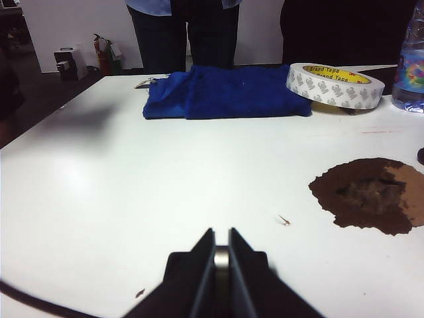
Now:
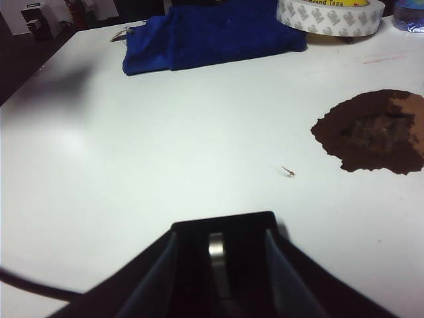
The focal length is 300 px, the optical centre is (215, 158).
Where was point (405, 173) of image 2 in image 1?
[393, 234]
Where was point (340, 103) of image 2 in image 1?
[338, 165]
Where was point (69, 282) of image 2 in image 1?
[66, 298]
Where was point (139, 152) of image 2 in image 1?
[148, 187]
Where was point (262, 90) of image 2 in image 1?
[267, 145]
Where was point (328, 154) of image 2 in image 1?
[323, 208]
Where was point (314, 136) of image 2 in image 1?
[311, 191]
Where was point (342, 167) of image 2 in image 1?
[334, 222]
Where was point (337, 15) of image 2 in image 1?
[341, 89]
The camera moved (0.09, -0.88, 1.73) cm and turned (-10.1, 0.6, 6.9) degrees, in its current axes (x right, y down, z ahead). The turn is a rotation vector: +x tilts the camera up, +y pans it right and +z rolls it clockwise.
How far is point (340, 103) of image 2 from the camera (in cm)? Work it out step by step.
In image 1: (338, 165)
Lens distortion: small
Corrected for the turn = (338, 165) rotated by (10.1, -0.6, -6.9) degrees = (333, 97)
Disparity in x = 333 − 340 = -7 px, too small to triangulate
Depth ≈ 24.6 cm
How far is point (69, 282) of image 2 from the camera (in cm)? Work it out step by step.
In image 1: (66, 298)
Lens distortion: small
Corrected for the turn = (66, 298) rotated by (10.1, -0.6, -6.9) degrees = (86, 254)
Disparity in y = 254 − 282 = -28 px
Pixels from centre = 254 − 158 = 96 px
Depth = (focal length × move down − pixels from centre × move ahead) / disparity = (300 × (-0.88) − 96 × 1.73) / (-28) = (-264 − 166.08) / (-28) = -430.08 / (-28) = 15.4 cm
